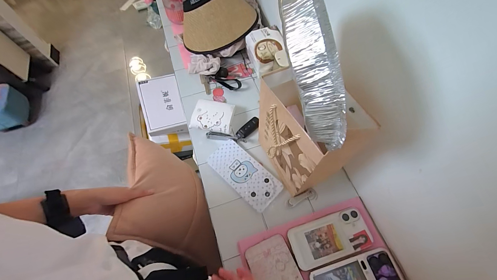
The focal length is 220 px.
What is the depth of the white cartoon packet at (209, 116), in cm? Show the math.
Edges: (192, 112), (232, 119)
Physical span parallel to the image plane ≈ 9.5 cm
Span in pixels = √((232 − 192)² + (119 − 112)²) = 41 px
Distance = focal length × physical span / span in pixels = 220 × 9.5 / 41 = 51.0 cm
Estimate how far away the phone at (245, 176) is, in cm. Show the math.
Edges: (216, 149), (273, 200)
Physical span parallel to the image plane ≈ 16.3 cm
Span in pixels = √((273 − 216)² + (200 − 149)²) = 76 px
Distance = focal length × physical span / span in pixels = 220 × 16.3 / 76 = 47.2 cm
